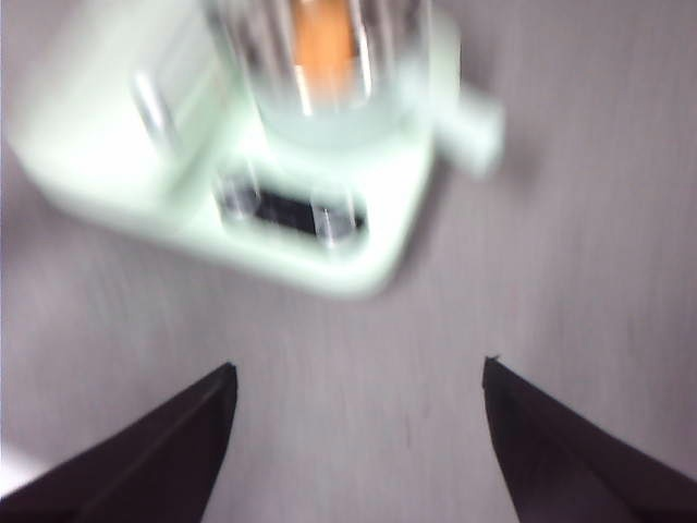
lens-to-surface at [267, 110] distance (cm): 39
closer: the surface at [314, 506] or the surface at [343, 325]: surface at [314, 506]
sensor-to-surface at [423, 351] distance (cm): 40
